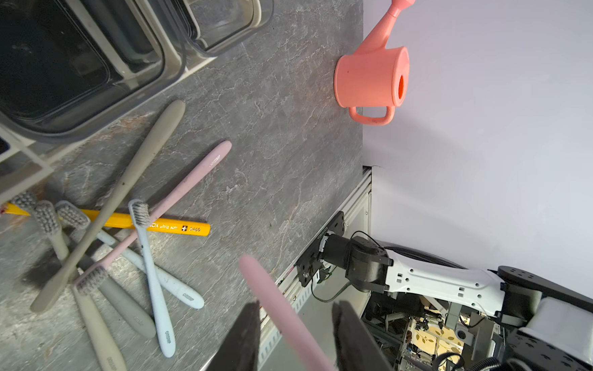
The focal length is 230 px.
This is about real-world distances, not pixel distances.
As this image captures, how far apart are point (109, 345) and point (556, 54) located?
77.9 cm

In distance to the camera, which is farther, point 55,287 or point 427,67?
point 427,67

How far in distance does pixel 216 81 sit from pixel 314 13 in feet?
0.737

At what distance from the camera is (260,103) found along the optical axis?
1.004 ft

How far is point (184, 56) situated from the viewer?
4.98 inches

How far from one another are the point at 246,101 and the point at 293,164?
5.23 inches

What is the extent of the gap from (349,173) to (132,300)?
49.0 cm

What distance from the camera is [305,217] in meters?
0.452

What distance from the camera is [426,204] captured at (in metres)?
0.700

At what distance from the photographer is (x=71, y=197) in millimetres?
171

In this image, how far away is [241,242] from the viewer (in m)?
0.320

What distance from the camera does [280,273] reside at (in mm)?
414

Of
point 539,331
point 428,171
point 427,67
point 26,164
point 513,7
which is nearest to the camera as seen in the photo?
point 26,164

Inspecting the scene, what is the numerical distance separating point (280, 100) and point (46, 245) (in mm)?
285

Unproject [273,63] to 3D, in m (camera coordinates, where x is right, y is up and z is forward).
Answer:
(-0.032, 0.158, 0.315)

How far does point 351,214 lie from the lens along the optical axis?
65.5cm

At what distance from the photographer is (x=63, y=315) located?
177mm

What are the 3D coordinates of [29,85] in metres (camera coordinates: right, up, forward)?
(-0.167, 0.058, 0.140)

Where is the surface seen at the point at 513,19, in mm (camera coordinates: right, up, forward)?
(411, 294, 437)

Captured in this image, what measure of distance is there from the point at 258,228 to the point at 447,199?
584mm

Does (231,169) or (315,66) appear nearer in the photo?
(231,169)

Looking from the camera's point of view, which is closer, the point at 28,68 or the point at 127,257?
the point at 28,68

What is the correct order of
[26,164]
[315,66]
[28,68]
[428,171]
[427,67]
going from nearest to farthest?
[26,164]
[28,68]
[315,66]
[427,67]
[428,171]
